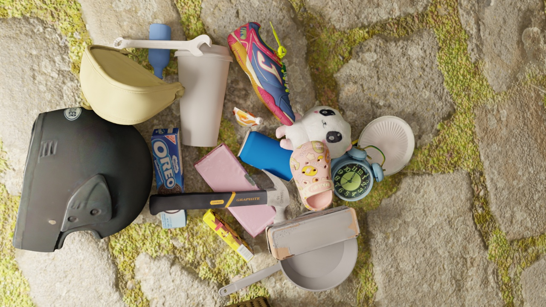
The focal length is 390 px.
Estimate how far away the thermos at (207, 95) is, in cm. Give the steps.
Edge pixels: (203, 43), (211, 147)
True size across the view ≈ 23.7 cm
Size in pixels = sqrt((211 - 203)^2 + (147 - 43)^2) = 104 px
Depth = focal length * true size / size in pixels = 390 * 23.7 / 104 = 88.9 cm
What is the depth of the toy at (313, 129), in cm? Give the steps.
Edge pixels: (275, 131), (351, 145)
True size across the view ≈ 18.3 cm
Size in pixels = sqrt((351 - 275)^2 + (145 - 131)^2) = 77 px
Depth = focal length * true size / size in pixels = 390 * 18.3 / 77 = 92.7 cm
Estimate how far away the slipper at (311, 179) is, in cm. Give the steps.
Edge pixels: (306, 141), (320, 210)
True size across the view ≈ 15.7 cm
Size in pixels = sqrt((320 - 306)^2 + (210 - 141)^2) = 70 px
Depth = focal length * true size / size in pixels = 390 * 15.7 / 70 = 87.5 cm
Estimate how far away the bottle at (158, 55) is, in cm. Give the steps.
Edge pixels: (160, 23), (158, 77)
True size across the view ≈ 12.6 cm
Size in pixels = sqrt((160 - 158)^2 + (77 - 23)^2) = 54 px
Depth = focal length * true size / size in pixels = 390 * 12.6 / 54 = 91.0 cm
